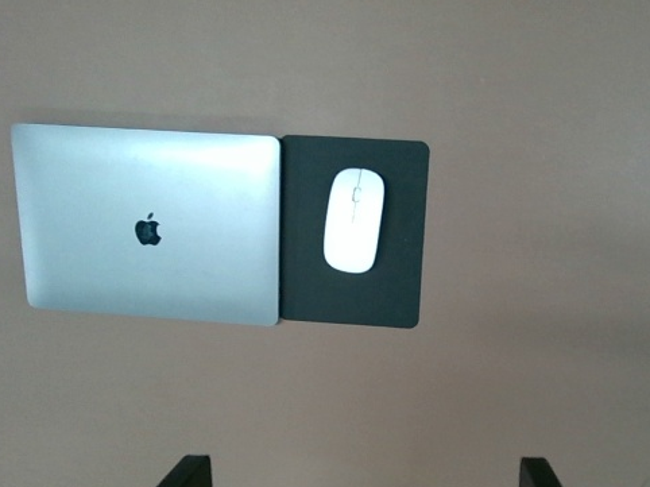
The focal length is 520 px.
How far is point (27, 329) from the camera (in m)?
0.629
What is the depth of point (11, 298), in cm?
62.2
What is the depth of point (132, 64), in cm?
55.9
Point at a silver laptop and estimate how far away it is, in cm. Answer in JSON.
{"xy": [146, 223], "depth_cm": 58.5}
